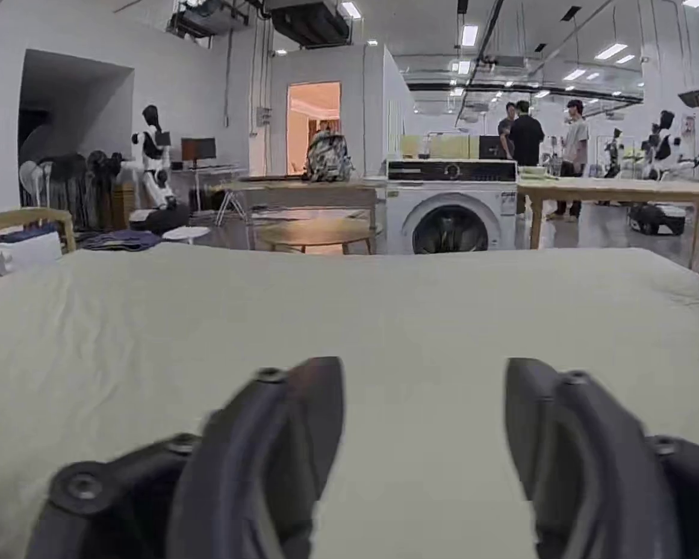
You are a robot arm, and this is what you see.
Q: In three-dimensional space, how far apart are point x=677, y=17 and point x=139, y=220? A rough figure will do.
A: 9.0 metres
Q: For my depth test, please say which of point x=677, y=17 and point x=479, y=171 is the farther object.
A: Point x=677, y=17
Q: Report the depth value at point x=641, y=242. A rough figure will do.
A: 2.9 metres
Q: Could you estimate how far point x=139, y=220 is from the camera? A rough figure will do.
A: 3.4 metres
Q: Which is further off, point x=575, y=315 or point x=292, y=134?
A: Point x=292, y=134
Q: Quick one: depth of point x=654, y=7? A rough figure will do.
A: 2.9 metres
